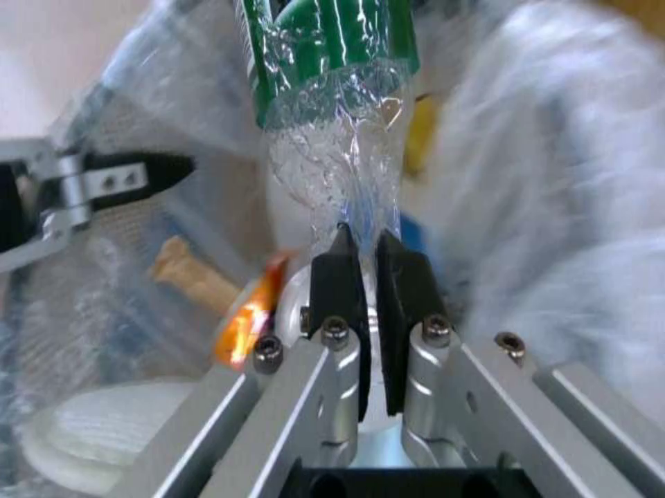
Input: Report the depth value at the spot at pixel 378,214. Report lengths in millimetres.
Output: 130
Input: How far away from the viewer does the green bottle located at 332,89 sit (millimetres)?
Output: 121
Input: What's the depth of the spot at pixel 368,232 in this frame (millimetres)?
Output: 128
Input: From where this photo was taken, how far away is the spot at pixel 290,104 (millimetres)?
Output: 126
Input: Tell me the distance between the camera and the spot at pixel 320,95. Report lengths in millimetres.
Output: 123
Input: In this photo, does the spot at pixel 346,135 lie less than 81 mm from the point the shot was taken from? Answer yes or no.
Output: no
Input: How much distance lies between the spot at pixel 368,232 and the green bottle located at 332,89, point to point (millimetres)?
Output: 41
